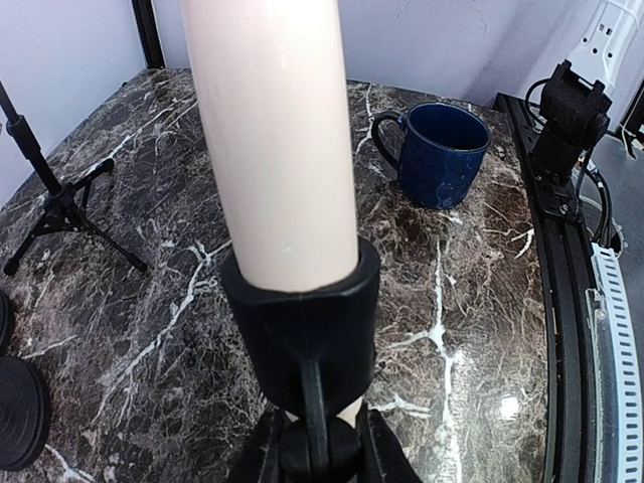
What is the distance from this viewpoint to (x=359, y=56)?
566 millimetres

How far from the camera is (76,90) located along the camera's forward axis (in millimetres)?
482

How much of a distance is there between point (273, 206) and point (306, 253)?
1.2 centimetres

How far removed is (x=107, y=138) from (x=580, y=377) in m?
0.665

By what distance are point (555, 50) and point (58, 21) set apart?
0.856 metres

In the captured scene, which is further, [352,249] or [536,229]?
[536,229]

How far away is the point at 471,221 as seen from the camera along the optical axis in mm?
344

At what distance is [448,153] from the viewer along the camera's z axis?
0.288 meters

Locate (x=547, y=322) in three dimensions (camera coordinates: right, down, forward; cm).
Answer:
(22.2, 7.5, 27.1)

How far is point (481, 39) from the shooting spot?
476mm

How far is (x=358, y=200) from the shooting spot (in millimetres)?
362

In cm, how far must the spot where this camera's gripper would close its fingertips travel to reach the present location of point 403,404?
17.1

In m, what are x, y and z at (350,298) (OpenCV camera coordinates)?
(0.008, 0.012, 0.077)

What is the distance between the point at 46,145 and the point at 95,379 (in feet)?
1.460

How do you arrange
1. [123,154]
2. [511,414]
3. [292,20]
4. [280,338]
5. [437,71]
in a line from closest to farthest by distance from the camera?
1. [292,20]
2. [280,338]
3. [511,414]
4. [123,154]
5. [437,71]

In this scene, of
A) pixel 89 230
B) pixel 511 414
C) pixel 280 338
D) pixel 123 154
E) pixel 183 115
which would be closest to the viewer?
pixel 280 338

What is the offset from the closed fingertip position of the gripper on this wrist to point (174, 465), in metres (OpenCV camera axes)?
(-0.105, 0.110, 0.112)

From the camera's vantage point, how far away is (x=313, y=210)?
7.2 centimetres

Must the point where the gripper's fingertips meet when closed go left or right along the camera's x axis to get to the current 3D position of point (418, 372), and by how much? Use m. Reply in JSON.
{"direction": "right", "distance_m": 0.079}

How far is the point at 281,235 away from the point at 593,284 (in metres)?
0.383

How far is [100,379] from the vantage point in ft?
0.789

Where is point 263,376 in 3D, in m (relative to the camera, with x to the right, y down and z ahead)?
(-0.014, 0.037, 0.089)

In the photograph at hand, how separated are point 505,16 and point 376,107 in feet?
0.954

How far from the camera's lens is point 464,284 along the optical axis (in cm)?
29.9

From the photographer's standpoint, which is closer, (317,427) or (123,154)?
(317,427)

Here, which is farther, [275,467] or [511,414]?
[511,414]

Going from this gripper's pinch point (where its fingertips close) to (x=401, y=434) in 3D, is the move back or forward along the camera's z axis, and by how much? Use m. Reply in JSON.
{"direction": "forward", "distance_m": 0.129}
